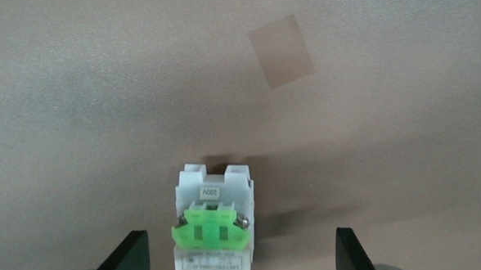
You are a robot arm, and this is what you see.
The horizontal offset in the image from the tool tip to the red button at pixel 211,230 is 14 millimetres to the left.
